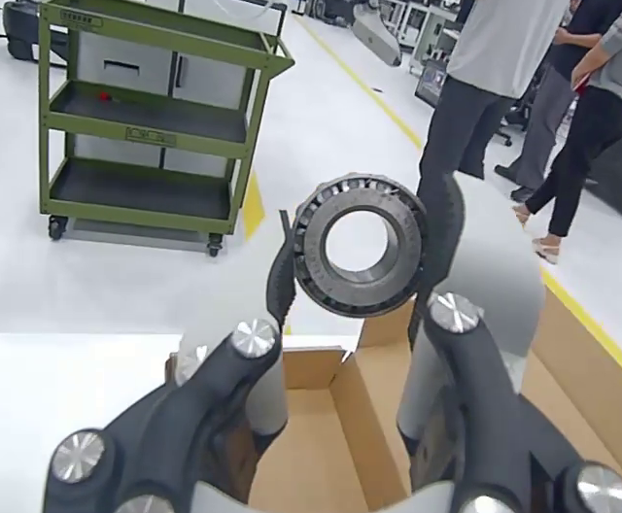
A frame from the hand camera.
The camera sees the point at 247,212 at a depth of 2.02 m.
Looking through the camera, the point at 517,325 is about 0.09 m away.
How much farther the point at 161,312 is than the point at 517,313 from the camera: 1.38 m.
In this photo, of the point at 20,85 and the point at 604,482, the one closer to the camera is the point at 604,482.
